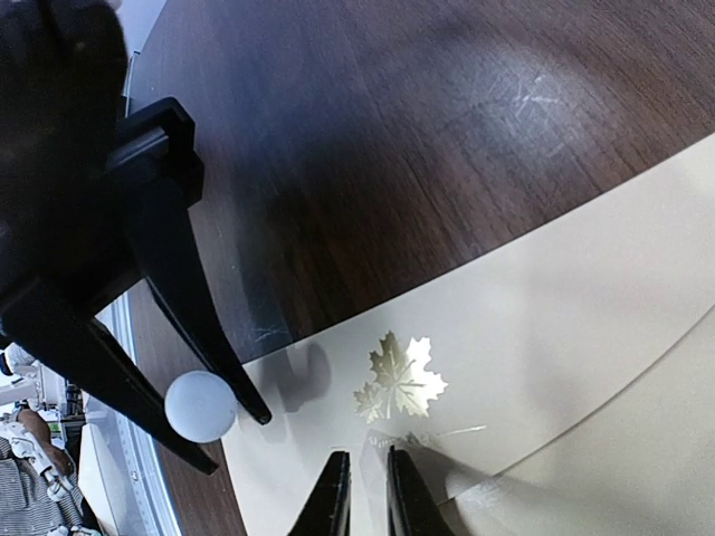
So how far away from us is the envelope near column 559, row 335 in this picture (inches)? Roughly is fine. Approximately 3 in.
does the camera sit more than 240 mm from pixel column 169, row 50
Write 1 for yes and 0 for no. 1
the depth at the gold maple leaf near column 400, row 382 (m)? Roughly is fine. 0.10 m from the camera.
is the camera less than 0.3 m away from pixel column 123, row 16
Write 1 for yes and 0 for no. 0
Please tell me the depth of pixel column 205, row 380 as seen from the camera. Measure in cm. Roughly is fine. Around 8 cm.
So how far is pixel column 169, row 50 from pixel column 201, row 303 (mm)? They're about 343 mm apart.
